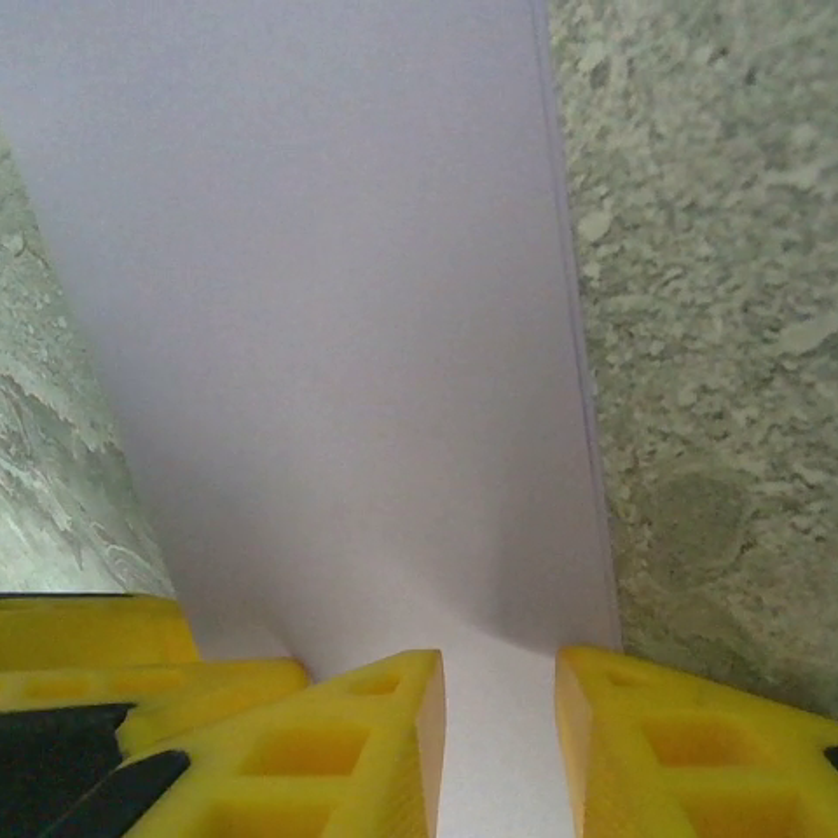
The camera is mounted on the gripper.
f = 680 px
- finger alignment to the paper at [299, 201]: Left: 2.7 cm, up: 6.0 cm
